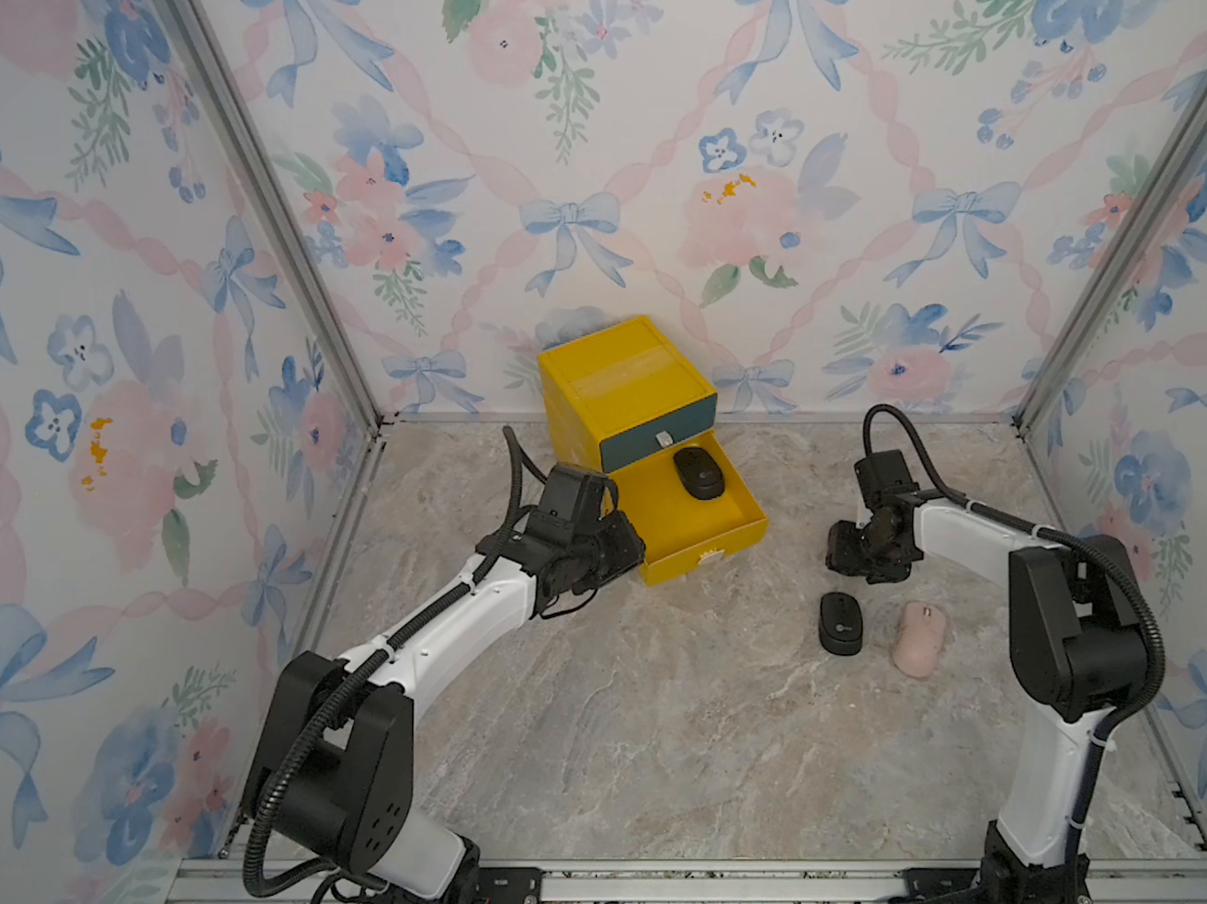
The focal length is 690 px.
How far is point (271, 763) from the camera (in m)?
0.453
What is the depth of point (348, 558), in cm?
107.2
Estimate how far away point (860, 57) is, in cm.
83.4
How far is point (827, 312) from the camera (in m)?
1.107
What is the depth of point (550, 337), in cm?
113.9
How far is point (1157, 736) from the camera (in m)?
0.931
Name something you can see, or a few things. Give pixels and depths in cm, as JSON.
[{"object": "black computer mouse", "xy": [841, 614], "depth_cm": 97.8}, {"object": "pink computer mouse", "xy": [917, 639], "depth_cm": 94.2}]
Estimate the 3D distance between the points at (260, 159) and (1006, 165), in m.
0.983
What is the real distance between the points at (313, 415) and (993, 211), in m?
1.060
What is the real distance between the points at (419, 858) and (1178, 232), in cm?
116.3
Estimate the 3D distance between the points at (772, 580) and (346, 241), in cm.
80.3
